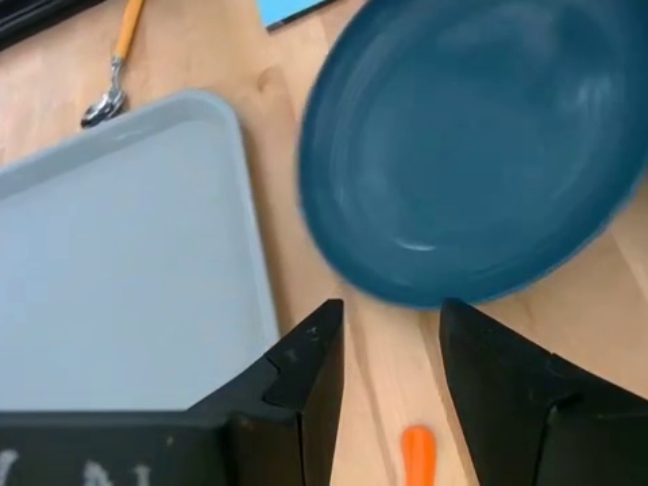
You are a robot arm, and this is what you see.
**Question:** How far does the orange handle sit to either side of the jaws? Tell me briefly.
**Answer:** Maybe 3.0cm right.

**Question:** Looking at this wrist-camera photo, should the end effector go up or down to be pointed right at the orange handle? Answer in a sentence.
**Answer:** The gripper should go down.

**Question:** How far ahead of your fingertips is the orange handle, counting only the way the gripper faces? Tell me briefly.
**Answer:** Still 11.8cm.

